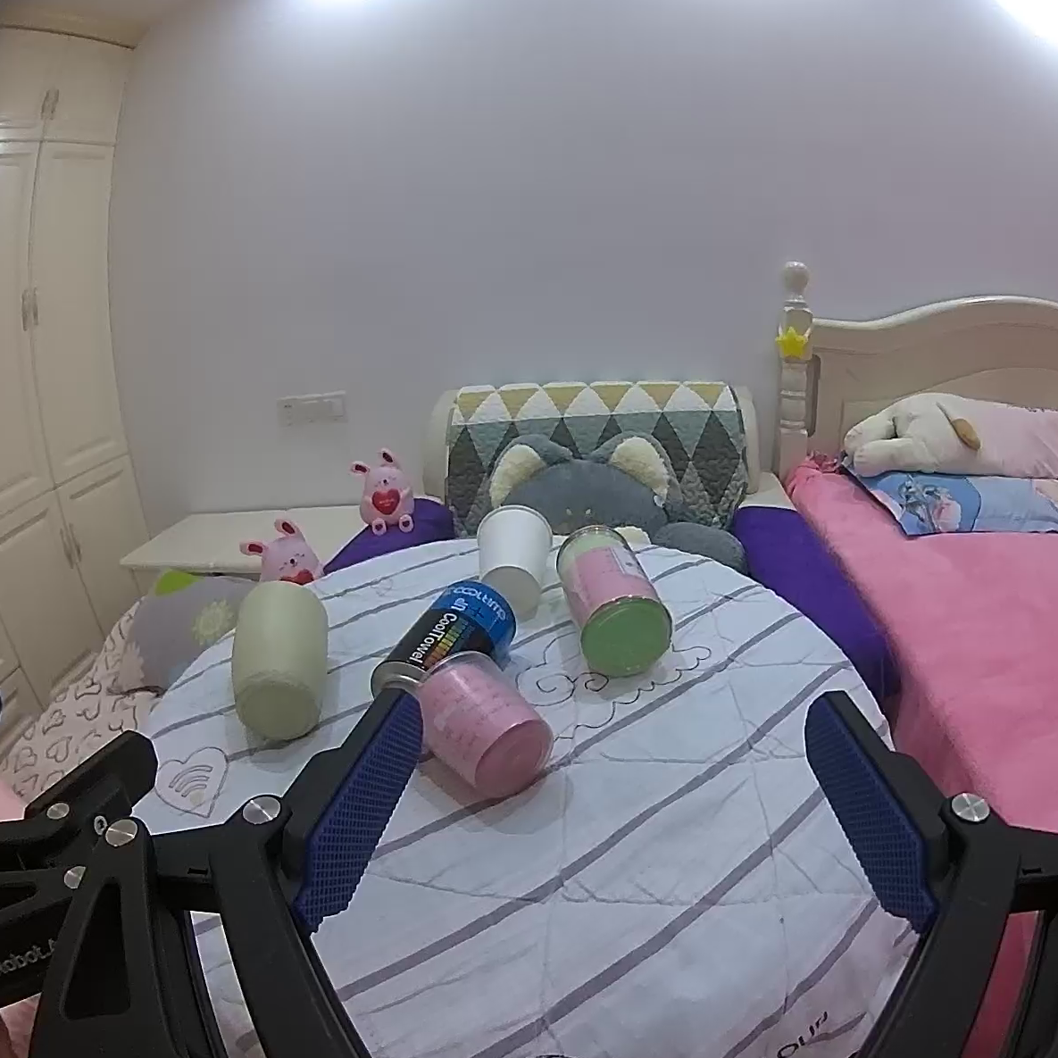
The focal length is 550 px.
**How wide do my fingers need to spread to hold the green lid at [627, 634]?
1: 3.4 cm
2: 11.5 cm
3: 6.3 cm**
3

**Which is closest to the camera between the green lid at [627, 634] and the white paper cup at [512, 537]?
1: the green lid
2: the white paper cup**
1

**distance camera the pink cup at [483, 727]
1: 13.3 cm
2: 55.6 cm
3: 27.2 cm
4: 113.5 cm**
3

